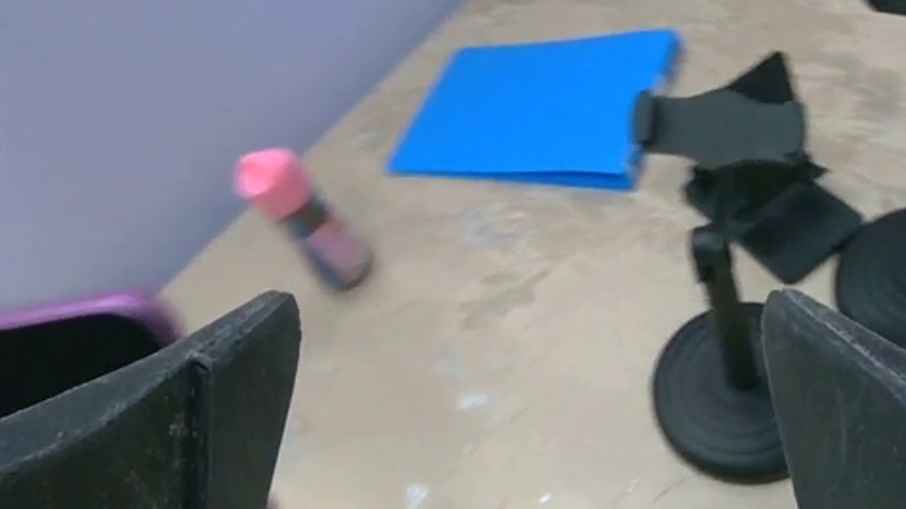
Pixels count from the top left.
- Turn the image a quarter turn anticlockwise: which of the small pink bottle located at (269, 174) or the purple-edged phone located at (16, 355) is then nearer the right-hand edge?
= the purple-edged phone
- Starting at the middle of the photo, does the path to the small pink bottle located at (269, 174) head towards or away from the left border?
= towards
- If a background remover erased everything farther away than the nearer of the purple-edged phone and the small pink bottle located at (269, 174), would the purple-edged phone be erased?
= no
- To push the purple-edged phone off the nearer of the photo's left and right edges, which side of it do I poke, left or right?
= right
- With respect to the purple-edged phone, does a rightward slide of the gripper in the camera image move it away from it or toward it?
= away from it
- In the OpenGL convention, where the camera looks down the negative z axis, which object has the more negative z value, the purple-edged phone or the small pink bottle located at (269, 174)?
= the small pink bottle
